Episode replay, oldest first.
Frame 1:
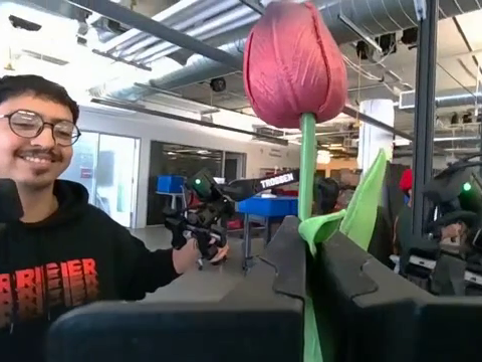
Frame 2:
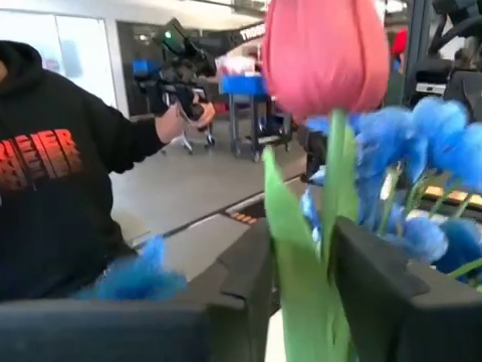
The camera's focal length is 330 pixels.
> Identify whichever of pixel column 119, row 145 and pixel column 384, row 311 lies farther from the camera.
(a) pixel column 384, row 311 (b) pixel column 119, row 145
b
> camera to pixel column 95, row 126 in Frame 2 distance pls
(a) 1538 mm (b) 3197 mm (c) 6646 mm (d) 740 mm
d
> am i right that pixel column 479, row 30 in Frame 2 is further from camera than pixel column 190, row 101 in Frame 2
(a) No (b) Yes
a
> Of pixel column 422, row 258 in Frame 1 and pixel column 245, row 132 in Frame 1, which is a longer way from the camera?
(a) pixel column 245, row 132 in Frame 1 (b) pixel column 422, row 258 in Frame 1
a
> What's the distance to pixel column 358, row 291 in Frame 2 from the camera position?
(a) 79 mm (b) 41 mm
a
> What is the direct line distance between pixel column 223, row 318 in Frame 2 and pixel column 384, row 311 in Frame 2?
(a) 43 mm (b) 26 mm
a
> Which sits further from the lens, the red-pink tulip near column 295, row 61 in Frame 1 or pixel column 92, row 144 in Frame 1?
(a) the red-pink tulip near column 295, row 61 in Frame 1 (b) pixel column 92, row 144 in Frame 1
b
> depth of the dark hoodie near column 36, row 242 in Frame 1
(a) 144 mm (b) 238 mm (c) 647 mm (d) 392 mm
c
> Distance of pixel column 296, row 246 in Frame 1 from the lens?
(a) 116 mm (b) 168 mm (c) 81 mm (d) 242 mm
c
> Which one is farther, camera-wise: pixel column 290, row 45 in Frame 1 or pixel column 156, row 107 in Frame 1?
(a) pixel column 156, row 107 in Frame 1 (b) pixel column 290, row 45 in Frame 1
a
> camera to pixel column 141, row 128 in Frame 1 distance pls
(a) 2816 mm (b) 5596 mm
b
